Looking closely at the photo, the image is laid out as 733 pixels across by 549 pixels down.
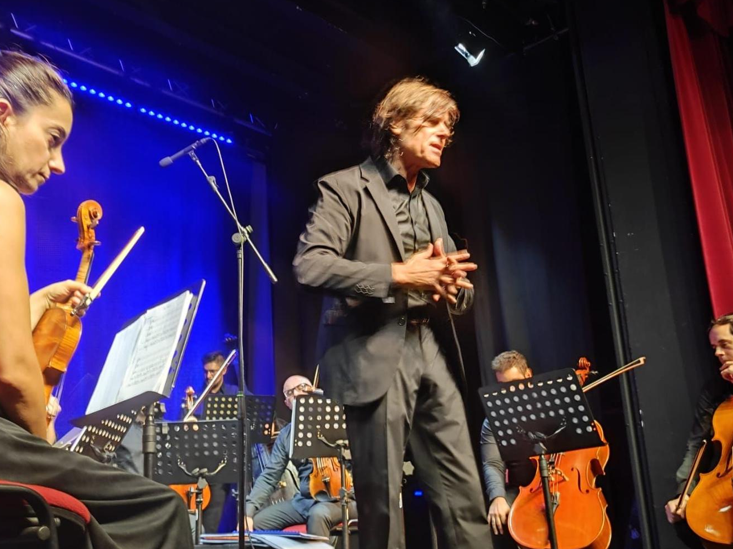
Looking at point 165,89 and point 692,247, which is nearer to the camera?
point 692,247

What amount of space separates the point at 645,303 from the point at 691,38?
2.02 meters

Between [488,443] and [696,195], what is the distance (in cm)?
209

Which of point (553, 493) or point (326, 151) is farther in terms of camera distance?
point (326, 151)

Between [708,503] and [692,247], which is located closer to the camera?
[708,503]

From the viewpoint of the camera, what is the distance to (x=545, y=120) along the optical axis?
6.86 meters

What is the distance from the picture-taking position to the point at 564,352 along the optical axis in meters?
6.36

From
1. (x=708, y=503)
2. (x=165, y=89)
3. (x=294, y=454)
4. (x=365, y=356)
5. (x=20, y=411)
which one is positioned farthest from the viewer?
(x=165, y=89)

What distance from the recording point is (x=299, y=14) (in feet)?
22.8

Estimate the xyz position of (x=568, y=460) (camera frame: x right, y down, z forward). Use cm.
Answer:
(113, 105, 459)

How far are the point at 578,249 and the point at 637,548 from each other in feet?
7.43

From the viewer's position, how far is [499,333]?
6.75 metres

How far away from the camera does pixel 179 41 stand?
7.03 metres

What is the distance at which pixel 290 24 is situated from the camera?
23.2 ft

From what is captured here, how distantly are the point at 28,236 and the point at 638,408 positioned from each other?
5.30 m

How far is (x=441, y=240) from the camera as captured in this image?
9.15ft

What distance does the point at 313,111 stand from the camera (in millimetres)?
8223

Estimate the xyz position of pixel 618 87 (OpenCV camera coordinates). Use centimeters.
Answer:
(179, -134, 583)

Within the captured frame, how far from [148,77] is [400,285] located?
233 inches

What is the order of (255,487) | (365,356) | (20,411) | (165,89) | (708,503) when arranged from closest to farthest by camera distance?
(20,411), (365,356), (708,503), (255,487), (165,89)

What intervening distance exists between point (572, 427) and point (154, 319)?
2057mm

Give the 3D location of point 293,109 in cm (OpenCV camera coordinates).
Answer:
(-78, -174, 834)

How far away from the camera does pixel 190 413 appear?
19.9 feet
